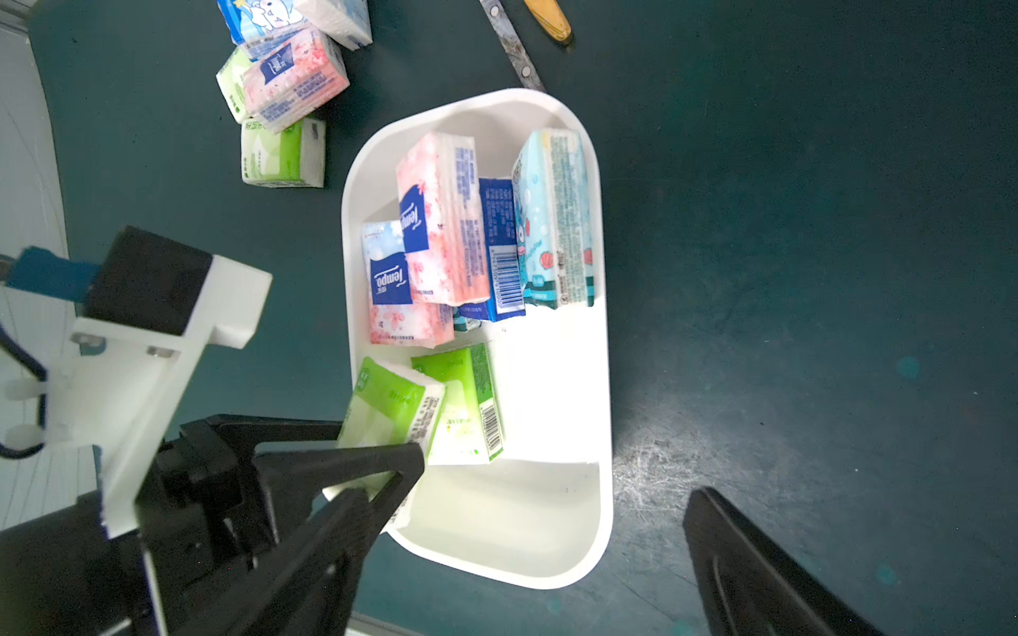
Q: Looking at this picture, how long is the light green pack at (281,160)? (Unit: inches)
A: Estimated 2.9 in.
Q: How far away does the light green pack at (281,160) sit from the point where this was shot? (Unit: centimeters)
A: 30.1 cm.
